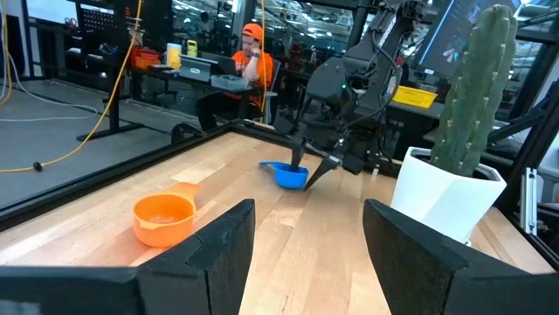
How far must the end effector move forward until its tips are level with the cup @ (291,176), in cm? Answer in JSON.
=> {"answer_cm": 39.6}
